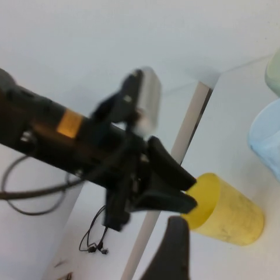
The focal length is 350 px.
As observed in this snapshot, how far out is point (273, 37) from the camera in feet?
1.948

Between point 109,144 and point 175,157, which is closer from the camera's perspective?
point 109,144

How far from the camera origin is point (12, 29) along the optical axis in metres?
1.032

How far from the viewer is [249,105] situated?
61.8 centimetres

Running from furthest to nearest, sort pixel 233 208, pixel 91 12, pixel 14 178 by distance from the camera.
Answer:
1. pixel 14 178
2. pixel 91 12
3. pixel 233 208

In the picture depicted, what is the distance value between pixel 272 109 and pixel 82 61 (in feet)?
2.701

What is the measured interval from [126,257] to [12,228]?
2.803 ft

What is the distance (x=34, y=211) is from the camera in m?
1.496

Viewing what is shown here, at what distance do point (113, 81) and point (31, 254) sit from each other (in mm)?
824

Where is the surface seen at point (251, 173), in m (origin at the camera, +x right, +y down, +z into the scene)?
(0.166, 0.050, 0.522)

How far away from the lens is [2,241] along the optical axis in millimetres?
1433

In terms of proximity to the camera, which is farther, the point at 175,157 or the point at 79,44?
the point at 79,44

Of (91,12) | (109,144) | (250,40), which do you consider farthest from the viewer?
(91,12)

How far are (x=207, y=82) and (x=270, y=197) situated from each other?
442 millimetres

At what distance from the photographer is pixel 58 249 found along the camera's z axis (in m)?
1.238

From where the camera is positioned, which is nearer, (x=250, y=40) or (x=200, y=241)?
(x=200, y=241)

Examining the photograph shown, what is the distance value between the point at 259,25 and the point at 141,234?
18.65 inches

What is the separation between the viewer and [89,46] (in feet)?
3.102

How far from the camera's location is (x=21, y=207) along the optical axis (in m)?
1.483

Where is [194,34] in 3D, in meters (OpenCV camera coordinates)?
(0.107, -0.206, 0.696)

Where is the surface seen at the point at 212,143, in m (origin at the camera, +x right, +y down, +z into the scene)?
(0.137, 0.006, 0.669)

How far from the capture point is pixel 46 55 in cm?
110.8

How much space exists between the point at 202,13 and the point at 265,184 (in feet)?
1.061
